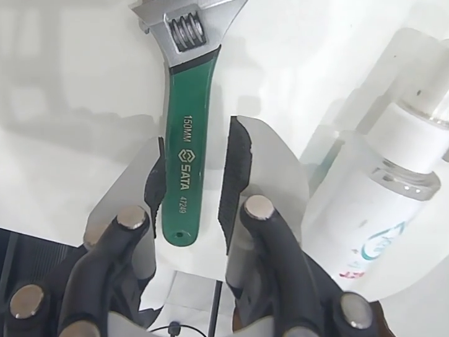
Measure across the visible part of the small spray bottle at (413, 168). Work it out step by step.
Real span ~ 3.4 cm
Opposite edges: (369, 131), (438, 189)
Span in pixels = sqrt((438 - 369)**2 + (189 - 131)**2) = 90 px
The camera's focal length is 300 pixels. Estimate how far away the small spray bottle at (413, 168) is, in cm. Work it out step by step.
Distance = focal length * real span / span in pixels = 300 * 3.4 / 90 = 11.3 cm
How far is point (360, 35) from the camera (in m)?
0.116
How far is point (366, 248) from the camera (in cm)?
12.2
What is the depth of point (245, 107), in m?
0.134
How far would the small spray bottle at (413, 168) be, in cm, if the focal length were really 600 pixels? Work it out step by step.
Distance = focal length * real span / span in pixels = 600 * 3.4 / 90 = 22.7 cm
